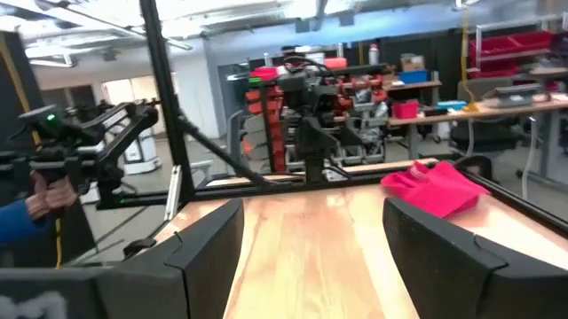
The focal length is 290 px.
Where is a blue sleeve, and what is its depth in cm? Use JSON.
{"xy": [19, 227], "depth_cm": 57.1}
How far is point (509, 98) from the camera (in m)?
2.136
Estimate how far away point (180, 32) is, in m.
5.082
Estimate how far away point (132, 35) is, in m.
4.771
